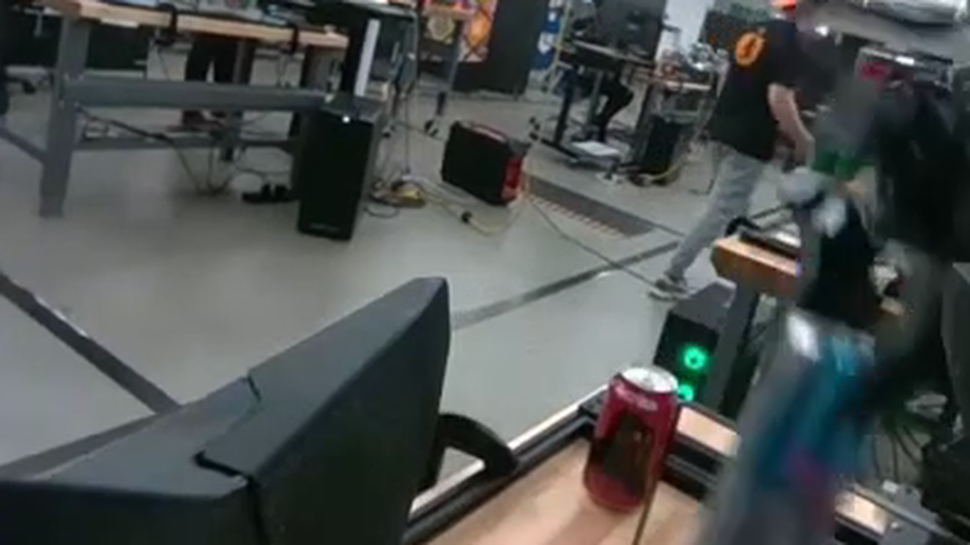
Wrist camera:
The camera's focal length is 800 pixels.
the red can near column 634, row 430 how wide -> About 6.3 cm across.
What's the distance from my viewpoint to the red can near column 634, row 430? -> About 70.1 cm.
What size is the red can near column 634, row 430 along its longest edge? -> close to 13.2 cm
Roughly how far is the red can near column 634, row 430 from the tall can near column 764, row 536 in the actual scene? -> The distance is about 37.3 cm.
